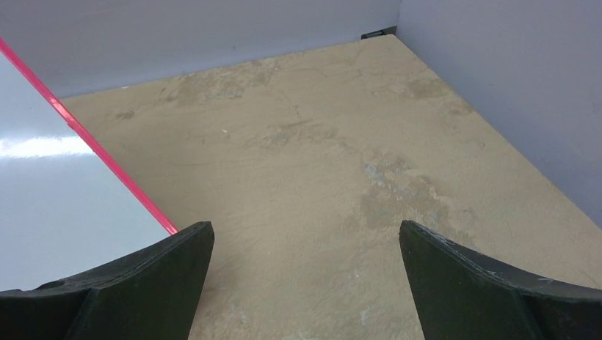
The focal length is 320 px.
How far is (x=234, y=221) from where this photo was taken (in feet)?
0.94

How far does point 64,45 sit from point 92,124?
124 mm

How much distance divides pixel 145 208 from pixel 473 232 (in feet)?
0.84

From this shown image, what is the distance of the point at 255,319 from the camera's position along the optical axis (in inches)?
8.98

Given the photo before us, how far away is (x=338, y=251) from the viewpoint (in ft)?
0.85

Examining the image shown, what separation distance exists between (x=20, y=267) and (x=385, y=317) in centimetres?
25.0

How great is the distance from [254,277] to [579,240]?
0.871 feet

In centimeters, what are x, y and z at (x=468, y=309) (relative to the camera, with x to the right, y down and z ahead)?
(4.4, 3.7, 8.1)

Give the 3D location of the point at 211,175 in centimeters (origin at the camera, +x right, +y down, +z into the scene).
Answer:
(-9.1, 0.6, 32.4)

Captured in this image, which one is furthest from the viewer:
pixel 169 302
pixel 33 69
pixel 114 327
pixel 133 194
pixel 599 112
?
pixel 33 69

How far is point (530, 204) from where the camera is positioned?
0.28m

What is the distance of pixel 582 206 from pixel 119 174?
1.291 ft

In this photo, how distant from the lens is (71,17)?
1.315ft

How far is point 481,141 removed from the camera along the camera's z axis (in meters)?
0.33

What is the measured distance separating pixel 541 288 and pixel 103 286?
9.8cm

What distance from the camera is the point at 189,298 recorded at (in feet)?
0.39

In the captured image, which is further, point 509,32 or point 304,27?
point 304,27

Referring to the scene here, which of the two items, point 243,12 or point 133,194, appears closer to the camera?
point 133,194

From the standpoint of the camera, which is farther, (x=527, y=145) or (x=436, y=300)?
(x=527, y=145)

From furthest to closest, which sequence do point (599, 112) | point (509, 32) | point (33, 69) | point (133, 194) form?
point (33, 69)
point (509, 32)
point (599, 112)
point (133, 194)

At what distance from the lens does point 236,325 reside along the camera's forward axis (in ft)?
0.74

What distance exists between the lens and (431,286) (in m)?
0.11

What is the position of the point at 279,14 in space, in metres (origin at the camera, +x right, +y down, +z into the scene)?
(-0.031, -0.228, 0.469)
